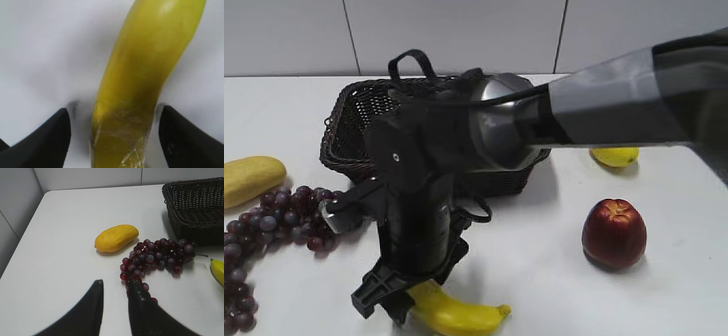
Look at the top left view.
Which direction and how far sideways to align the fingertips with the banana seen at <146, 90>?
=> 0.8 in to the right
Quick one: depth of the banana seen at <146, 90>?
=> 4.6 in
